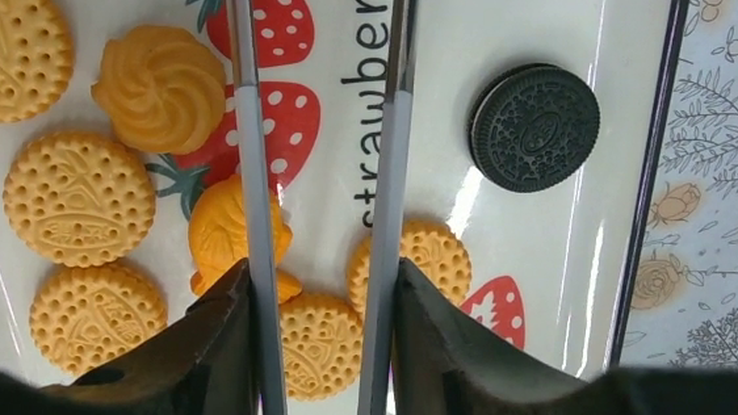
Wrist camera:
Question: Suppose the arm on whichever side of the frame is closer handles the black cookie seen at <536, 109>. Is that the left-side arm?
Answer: no

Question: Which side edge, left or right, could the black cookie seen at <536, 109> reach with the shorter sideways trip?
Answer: right

